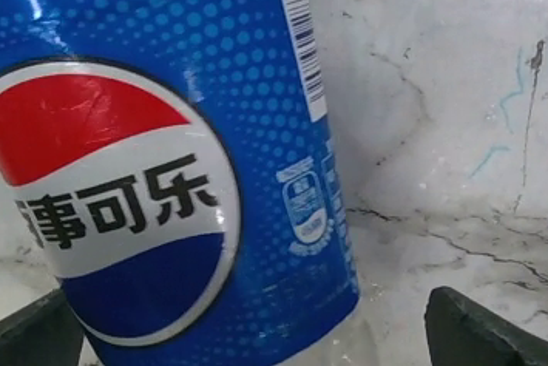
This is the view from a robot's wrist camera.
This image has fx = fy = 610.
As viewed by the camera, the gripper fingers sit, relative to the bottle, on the right.
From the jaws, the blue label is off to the left as seen in the photo.
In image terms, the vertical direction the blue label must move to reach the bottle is up.
